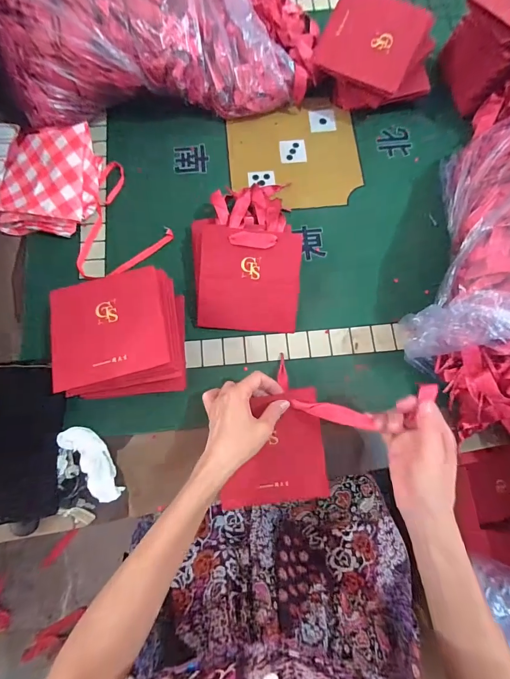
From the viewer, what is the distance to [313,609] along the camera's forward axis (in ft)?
1.31

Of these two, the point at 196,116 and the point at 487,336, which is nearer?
the point at 487,336

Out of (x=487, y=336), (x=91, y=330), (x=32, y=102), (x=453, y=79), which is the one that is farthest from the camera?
(x=453, y=79)

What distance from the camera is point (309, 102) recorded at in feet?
1.90

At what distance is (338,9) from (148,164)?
37.2 cm

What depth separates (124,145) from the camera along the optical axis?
552 millimetres

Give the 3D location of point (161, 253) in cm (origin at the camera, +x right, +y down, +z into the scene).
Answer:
(-14.4, -13.3, 51.6)

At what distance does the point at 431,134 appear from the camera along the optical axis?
55.4 centimetres

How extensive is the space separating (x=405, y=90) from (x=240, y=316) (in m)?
0.44

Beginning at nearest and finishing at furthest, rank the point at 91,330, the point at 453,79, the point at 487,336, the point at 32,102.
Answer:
1. the point at 487,336
2. the point at 91,330
3. the point at 32,102
4. the point at 453,79

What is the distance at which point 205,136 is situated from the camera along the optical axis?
1.851 feet

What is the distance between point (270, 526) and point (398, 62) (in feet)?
2.39

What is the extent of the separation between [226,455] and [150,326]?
17.8 centimetres

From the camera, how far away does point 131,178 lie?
0.54 meters

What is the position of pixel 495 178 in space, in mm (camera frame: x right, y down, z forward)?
(294, -197, 411)

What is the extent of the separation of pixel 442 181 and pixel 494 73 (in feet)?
0.52

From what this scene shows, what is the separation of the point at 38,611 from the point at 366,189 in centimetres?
116.2

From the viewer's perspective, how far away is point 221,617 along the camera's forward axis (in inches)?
15.04

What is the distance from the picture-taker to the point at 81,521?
0.44 meters

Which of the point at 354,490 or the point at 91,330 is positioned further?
the point at 354,490

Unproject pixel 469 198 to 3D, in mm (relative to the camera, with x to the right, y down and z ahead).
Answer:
(280, -185, 440)

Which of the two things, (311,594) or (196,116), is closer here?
(311,594)

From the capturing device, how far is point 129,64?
1.557 ft
